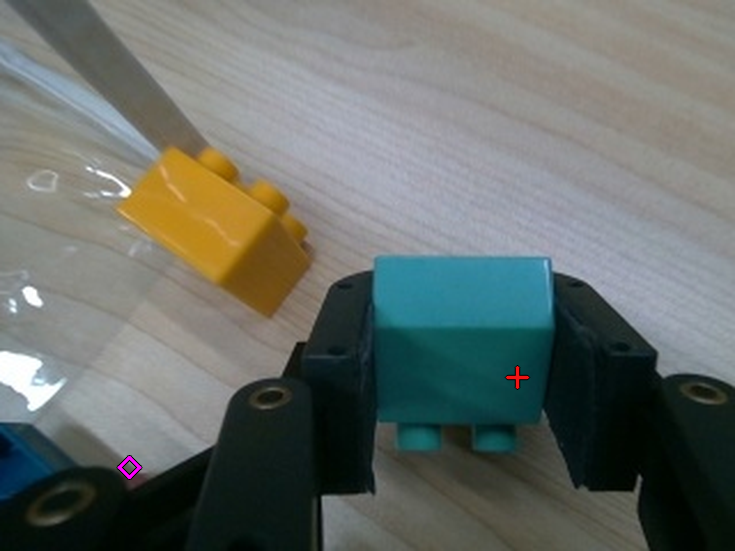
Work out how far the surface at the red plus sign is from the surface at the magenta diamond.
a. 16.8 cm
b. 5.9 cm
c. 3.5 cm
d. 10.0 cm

d.

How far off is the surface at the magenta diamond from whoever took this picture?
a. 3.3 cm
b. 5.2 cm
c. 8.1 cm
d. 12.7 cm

d.

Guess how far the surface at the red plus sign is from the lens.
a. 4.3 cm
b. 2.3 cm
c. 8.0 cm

c.

